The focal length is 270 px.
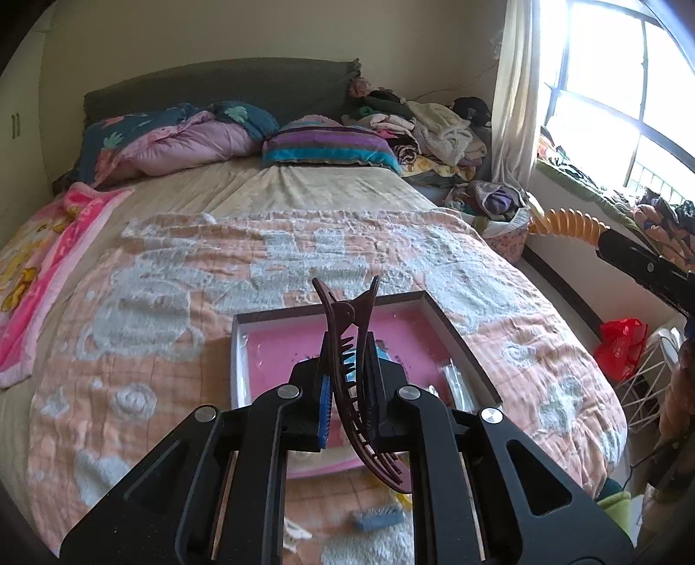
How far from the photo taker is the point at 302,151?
1.024 m

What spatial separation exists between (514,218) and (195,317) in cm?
157.1

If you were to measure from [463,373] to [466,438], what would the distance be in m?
0.301

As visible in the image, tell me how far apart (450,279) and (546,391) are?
301mm

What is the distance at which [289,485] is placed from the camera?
20.7cm

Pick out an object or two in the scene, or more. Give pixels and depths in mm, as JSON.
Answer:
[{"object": "pink-lined tray", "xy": [453, 336], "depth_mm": 363}, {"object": "peach quilt", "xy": [152, 304], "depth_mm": 365}]

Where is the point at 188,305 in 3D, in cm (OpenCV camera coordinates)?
(-25.8, 4.7, 37.8)

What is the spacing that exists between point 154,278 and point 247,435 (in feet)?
1.619

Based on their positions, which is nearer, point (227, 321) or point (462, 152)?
point (227, 321)

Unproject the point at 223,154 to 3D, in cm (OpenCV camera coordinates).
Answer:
(-55.6, -55.1, 101.8)

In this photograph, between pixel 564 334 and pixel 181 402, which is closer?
pixel 181 402

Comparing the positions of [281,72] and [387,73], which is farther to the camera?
[387,73]

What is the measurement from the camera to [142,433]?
0.676ft

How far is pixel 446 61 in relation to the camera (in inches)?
66.03

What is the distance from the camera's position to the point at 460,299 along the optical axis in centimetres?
47.7

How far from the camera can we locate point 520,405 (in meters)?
0.294

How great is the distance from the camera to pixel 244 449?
5.4 centimetres

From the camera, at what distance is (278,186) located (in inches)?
33.42
